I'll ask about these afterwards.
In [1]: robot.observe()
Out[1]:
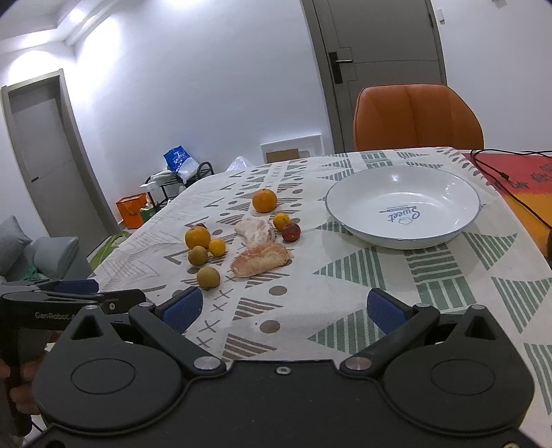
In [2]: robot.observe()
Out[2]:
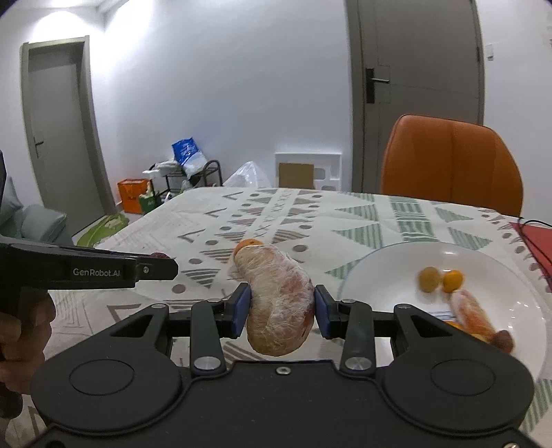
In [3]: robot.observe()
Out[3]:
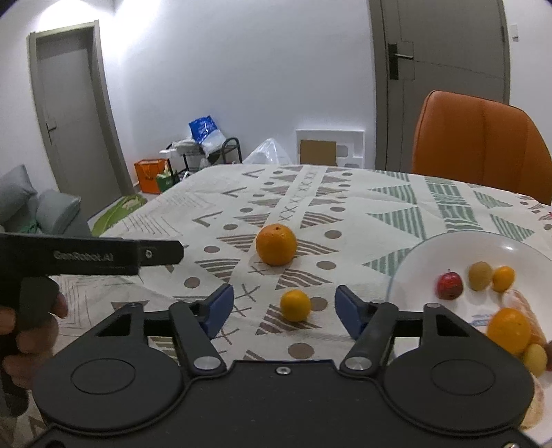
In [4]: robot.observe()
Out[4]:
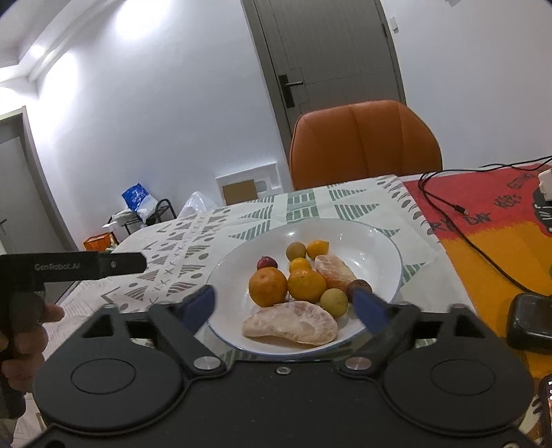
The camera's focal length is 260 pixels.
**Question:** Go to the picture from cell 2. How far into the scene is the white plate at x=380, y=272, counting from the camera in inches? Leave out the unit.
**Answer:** 9.5

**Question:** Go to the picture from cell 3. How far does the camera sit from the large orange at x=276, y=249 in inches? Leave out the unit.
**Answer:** 9.6

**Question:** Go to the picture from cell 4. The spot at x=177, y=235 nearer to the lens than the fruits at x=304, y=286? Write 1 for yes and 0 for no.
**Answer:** 0

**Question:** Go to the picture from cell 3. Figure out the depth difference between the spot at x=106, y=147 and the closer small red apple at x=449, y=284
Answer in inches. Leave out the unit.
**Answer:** 75.9

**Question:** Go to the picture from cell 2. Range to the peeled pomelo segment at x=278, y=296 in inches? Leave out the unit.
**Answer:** 5.0

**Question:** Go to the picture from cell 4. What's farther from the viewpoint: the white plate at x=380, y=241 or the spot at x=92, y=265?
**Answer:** white plate at x=380, y=241

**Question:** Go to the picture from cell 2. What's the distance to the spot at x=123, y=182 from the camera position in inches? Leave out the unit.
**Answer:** 85.6

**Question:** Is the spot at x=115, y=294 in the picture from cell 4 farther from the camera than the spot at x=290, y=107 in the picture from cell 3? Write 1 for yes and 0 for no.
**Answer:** 0

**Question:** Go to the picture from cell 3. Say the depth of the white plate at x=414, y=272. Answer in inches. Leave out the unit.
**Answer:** 7.2

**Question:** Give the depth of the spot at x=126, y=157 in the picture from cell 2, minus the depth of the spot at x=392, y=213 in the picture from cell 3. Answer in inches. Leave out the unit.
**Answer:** 75.0

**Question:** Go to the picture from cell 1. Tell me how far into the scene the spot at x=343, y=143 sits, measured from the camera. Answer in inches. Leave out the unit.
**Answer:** 68.3

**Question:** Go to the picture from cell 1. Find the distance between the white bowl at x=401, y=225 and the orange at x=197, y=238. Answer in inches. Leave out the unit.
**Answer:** 11.1

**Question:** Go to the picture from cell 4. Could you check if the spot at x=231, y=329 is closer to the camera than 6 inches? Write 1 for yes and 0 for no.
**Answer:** 0

